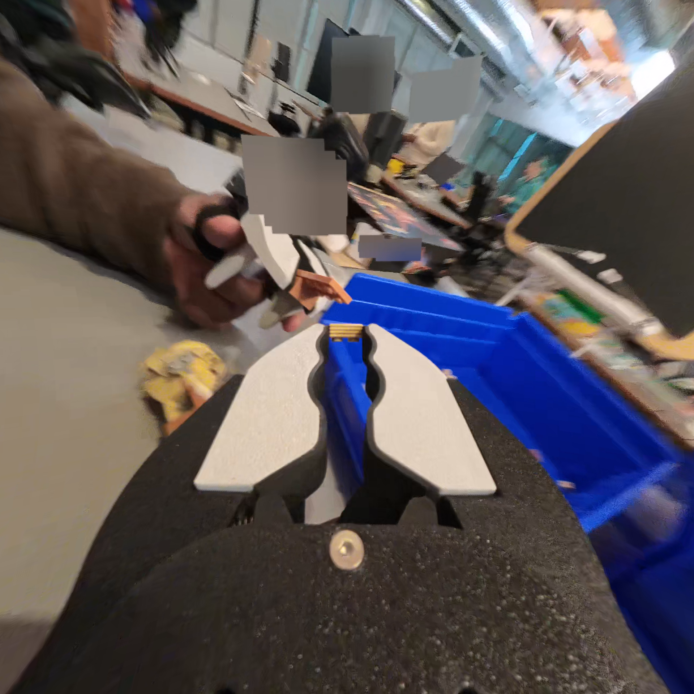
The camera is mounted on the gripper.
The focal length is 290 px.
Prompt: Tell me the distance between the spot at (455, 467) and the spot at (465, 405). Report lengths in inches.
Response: about 0.9 in

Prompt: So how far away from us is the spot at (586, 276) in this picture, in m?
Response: about 0.446 m

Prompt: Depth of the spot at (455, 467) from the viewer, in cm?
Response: about 6.8 cm

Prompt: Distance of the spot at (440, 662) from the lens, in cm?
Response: about 3.9 cm

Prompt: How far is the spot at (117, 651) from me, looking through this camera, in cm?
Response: about 3.9 cm

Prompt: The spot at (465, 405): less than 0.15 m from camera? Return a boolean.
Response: true

